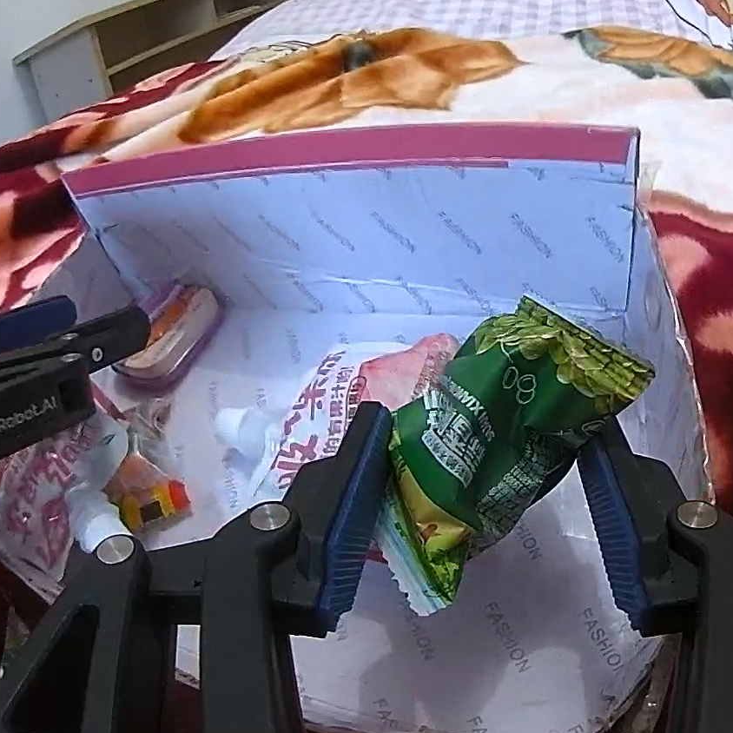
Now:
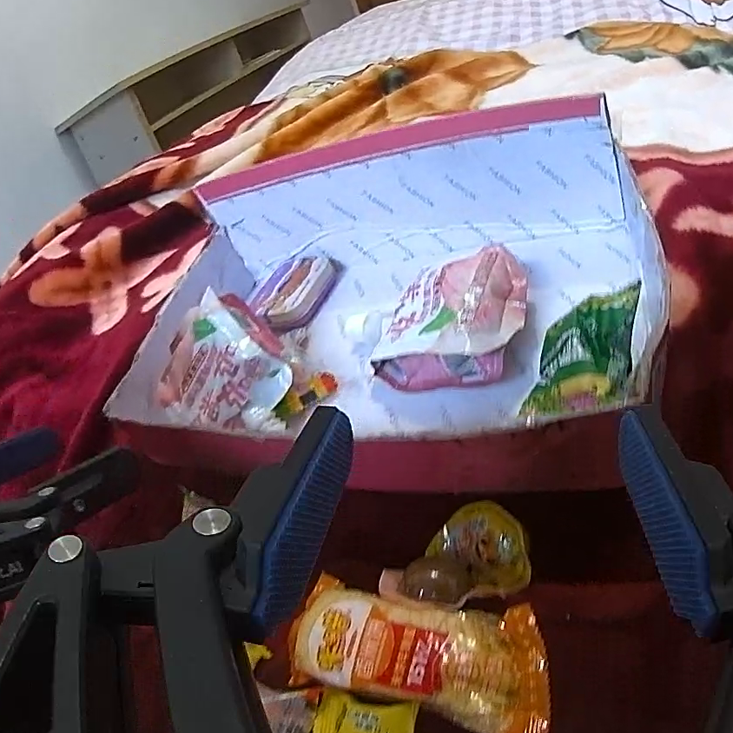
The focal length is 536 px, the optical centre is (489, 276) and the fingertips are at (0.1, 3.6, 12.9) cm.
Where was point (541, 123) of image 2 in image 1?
[530, 160]
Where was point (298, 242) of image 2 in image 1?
[180, 264]
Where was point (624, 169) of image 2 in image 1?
[644, 247]
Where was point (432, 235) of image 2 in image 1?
[349, 287]
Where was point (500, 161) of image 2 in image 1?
[457, 204]
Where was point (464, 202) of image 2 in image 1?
[397, 252]
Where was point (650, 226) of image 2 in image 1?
[680, 351]
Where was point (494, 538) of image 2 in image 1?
out of view
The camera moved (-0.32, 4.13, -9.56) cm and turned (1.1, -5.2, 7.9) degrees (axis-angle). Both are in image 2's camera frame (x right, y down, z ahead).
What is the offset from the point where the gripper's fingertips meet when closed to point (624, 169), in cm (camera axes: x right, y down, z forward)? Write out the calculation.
In image 1: (644, 247)
Lens distortion: small
Without the rotation = (644, 247) rotated by (-1.1, 5.2, -7.9) degrees = (693, 231)
Parallax in x = 693 - 624 = 69 px
Pixels from centre = 693 - 489 = 204 px
Depth = (focal length * move right - pixels from centre * move ahead) / parallax = (536 * (-0.32) - 204 * (-9.56)) / 69 = (-171.52 - (-1950.24)) / 69 = 1778.72 / 69 = 25.8 cm
Right of the camera ~ 6.8 cm
Down from the camera ~ -5.3 cm
Offset = (right, down, depth) - fingertips = (6.8, -5.3, 25.8) - (0.1, 3.6, 12.9) = (6.7, -8.9, 12.9) cm
If I closed now, would that point be between the fingertips? no
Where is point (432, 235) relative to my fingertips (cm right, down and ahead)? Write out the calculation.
In image 1: (349, 287)
Lens distortion: small
Without the rotation = (349, 287) rotated by (-1.1, 5.2, -7.9) degrees = (403, 312)
Parallax in y = 312 - 235 = 77 px
Pixels from centre = 312 - 276 = 36 px
Depth = (focal length * move down - pixels from centre * move ahead) / parallax = (536 * 4.13 - 36 * (-9.56)) / 77 = (2213.68 - (-344.16)) / 77 = 2557.84 / 77 = 33.2 cm
Right of the camera = (x - centre x) * depth / focal length = (432 - 489) * 33.2 / 536 = -3.5 cm
Down from the camera = (y - centre y) * depth / focal length = (235 - 276) * 33.2 / 536 = -2.5 cm
Offset = (right, down, depth) - fingertips = (-3.5, -2.5, 33.2) - (0.1, 3.6, 12.9) = (-3.6, -6.1, 20.3) cm
If I closed now, would that point be between the fingertips? no
